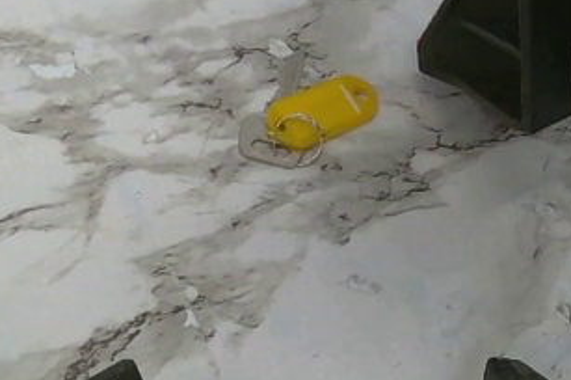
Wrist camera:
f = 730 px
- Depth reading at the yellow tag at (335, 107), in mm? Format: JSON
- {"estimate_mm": 282}
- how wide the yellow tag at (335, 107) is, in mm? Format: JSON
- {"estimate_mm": 23}
